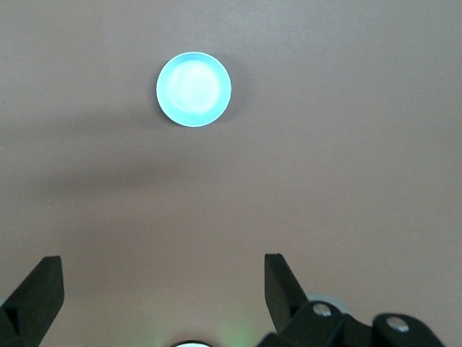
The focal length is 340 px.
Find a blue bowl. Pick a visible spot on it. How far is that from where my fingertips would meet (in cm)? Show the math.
Where the fingertips would meet: at (164, 260), depth ~ 16.4 cm
Blue bowl: at (195, 89), depth ~ 58.8 cm
Forward = object depth - fingertip depth = 58.8 - 16.4 = 42.4 cm
Right of the fingertips ~ 2.6 cm
Down from the fingertips ~ -13.9 cm
Straight-line distance = sqrt(forward**2 + right**2 + down**2) = sqrt(42.4**2 + 2.6**2 + (-13.9)**2) = 44.7 cm
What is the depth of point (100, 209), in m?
0.646
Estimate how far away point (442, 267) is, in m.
0.654
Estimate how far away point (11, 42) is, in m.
0.585
